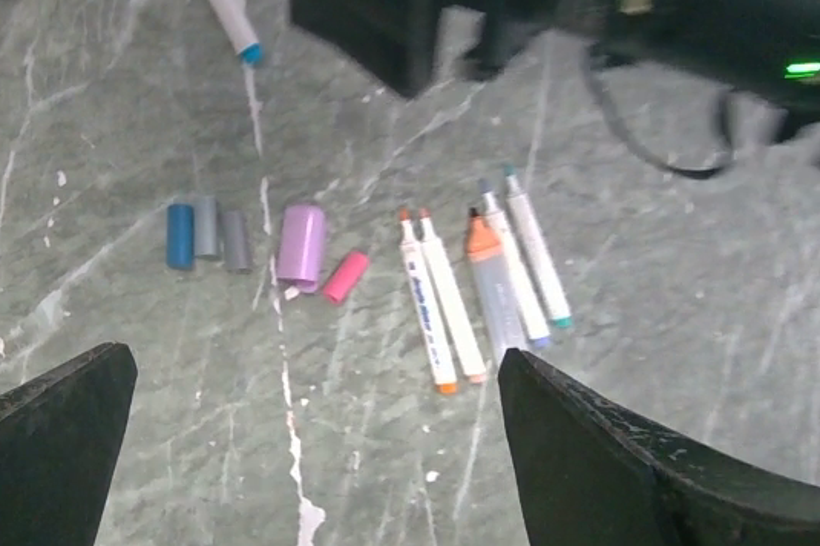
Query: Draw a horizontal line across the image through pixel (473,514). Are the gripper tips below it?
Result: No.
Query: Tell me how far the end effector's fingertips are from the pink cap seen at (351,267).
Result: The pink cap seen at (351,267) sits 22.1 centimetres from the gripper's fingertips.
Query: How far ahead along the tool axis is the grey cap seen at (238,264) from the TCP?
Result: To be level with the grey cap seen at (238,264), the gripper must still advance 14.1 centimetres.
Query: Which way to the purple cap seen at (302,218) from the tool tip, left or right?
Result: From the hand's current position, the purple cap seen at (302,218) is to the left.
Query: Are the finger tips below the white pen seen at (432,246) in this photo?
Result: Yes.
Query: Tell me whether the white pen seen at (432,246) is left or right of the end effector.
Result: The side of the gripper that the white pen seen at (432,246) is on is the right.
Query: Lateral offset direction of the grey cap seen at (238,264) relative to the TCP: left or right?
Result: To center on the grey cap seen at (238,264), the arm must translate left.
